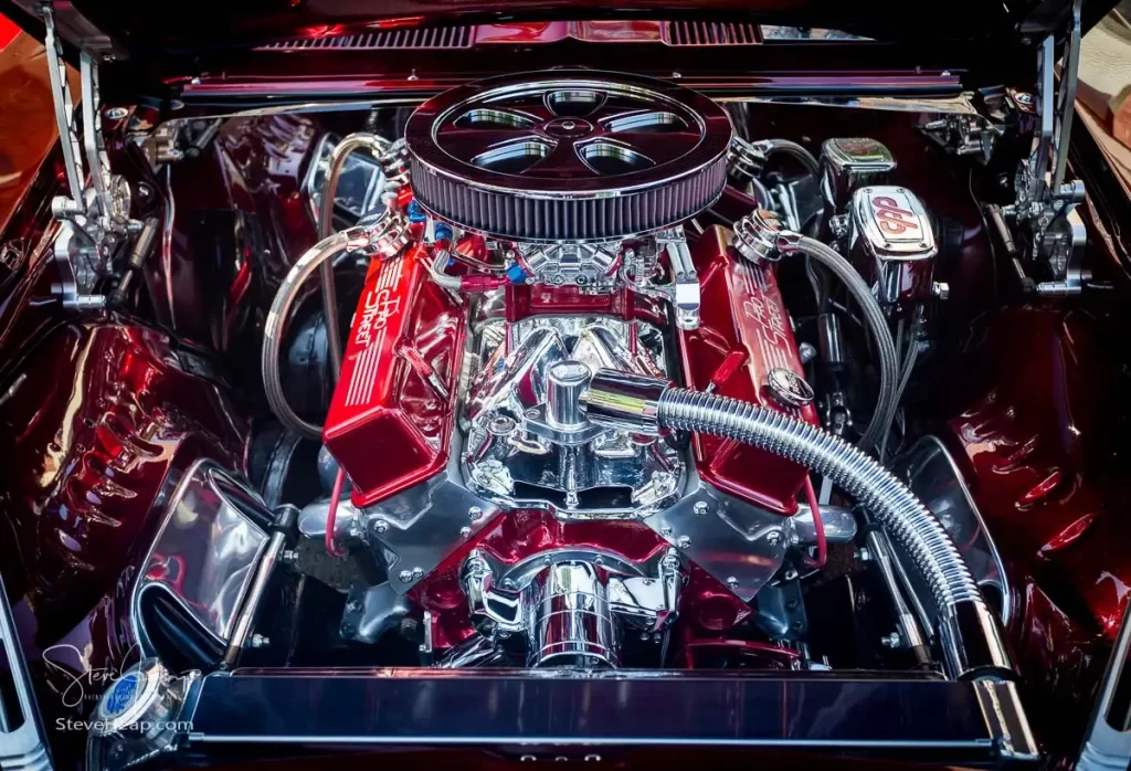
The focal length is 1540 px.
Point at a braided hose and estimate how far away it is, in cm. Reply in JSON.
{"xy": [870, 325], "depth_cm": 178.4}
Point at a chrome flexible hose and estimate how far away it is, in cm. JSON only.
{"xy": [845, 472], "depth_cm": 150.1}
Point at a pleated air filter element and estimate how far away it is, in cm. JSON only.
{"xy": [568, 156], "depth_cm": 157.8}
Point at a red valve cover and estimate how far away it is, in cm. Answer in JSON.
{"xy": [757, 354], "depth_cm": 171.5}
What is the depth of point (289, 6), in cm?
175.9
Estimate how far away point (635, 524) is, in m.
1.653
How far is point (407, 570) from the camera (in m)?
1.688
